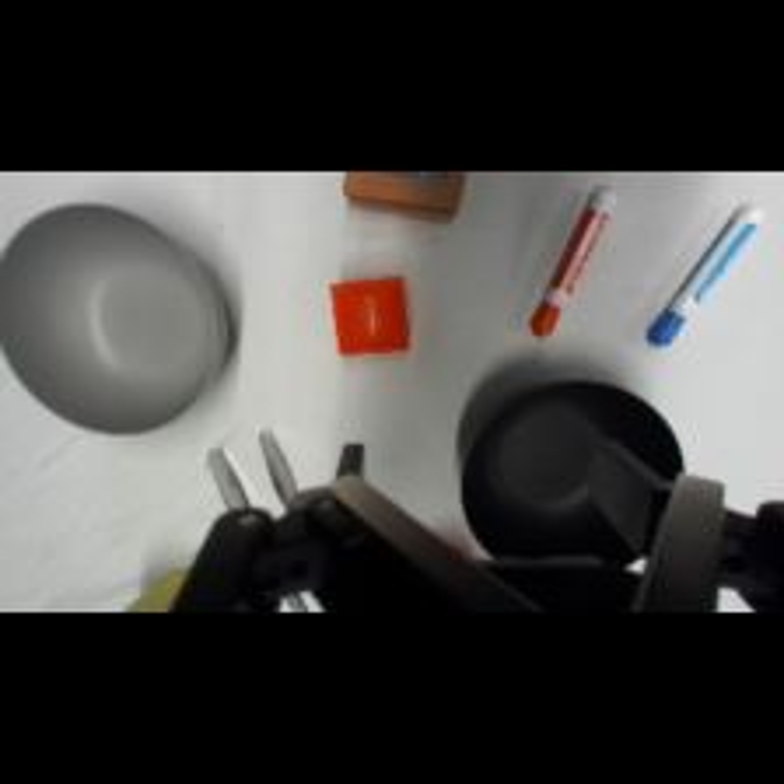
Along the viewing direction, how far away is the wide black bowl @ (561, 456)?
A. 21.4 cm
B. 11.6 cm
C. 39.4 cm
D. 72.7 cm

C

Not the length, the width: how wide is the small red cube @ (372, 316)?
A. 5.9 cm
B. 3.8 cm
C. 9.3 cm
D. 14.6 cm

A

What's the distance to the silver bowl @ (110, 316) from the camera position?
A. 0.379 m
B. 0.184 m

A

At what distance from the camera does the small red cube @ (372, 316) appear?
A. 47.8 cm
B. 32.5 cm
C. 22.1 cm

B

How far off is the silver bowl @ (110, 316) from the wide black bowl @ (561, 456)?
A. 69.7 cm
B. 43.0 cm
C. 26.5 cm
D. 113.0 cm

B

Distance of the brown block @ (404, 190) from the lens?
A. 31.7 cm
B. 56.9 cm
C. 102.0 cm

A

